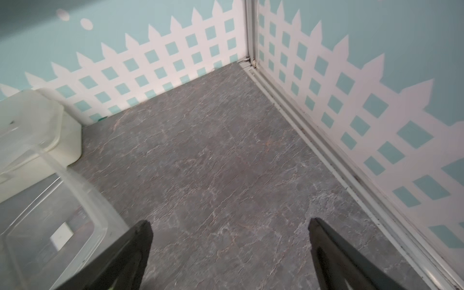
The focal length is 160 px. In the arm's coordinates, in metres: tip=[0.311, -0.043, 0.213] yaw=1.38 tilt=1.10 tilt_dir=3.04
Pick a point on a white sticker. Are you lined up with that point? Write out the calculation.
White sticker: at (61, 235)
Where the gripper would land if lowered straight down: (250, 255)
Gap right in the picture ≈ -0.372 m
Gap up in the picture ≈ 0.031 m
Picture right, in the arm's axes = (cos(yaw), sin(yaw)) = (cos(1.38), sin(1.38)) = (0.190, 0.982)
Picture up, in the arm's axes = (-sin(yaw), cos(yaw)) = (-0.982, 0.190)
Move = gap right × picture right + gap up × picture up = -0.372 × (0.190, 0.982) + 0.031 × (-0.982, 0.190) = (-0.101, -0.359) m
Target = tip + move = (0.311, -0.043) + (-0.101, -0.359) = (0.210, -0.402) m
Distance to move = √((-0.101)² + (-0.359)²) = 0.373 m
Lined up (within 0.02 m)? 0.373 ≥ 0.02, so no
